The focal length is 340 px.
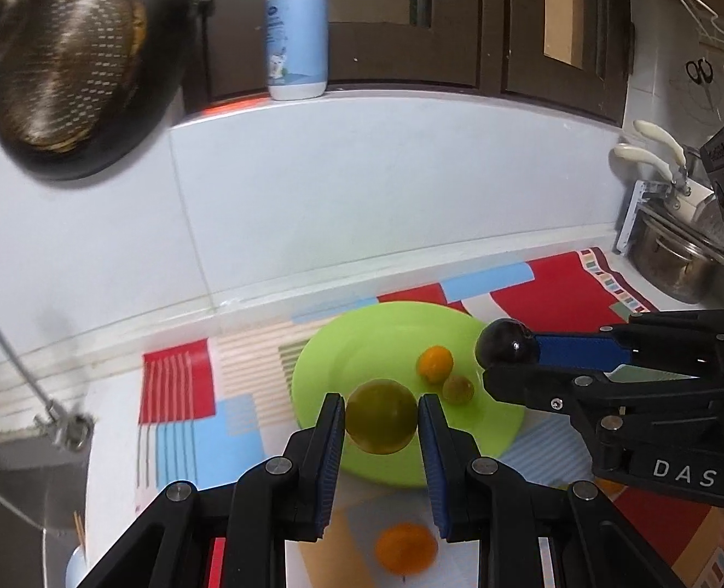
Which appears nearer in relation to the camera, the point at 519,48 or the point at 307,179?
the point at 307,179

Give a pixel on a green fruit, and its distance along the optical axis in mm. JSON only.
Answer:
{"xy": [381, 415], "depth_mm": 111}

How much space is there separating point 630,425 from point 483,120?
0.365 m

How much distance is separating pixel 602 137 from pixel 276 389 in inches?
23.32

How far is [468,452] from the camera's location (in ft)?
0.277

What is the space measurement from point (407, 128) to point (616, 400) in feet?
1.034

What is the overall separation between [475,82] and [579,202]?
26.7cm

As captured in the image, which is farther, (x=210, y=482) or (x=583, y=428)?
(x=210, y=482)

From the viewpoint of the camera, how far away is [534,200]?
42.9 cm

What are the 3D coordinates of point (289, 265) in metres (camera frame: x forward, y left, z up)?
(0.364, 0.080, 0.032)

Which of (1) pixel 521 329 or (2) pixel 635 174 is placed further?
(2) pixel 635 174

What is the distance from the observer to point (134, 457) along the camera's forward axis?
237 millimetres

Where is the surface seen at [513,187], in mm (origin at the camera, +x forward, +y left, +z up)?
(404, -200, 147)

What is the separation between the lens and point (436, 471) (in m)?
0.081

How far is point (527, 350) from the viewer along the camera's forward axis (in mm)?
130

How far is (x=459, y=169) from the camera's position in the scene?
0.365 metres

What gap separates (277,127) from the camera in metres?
0.276

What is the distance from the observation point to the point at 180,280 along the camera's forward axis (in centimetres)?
32.4
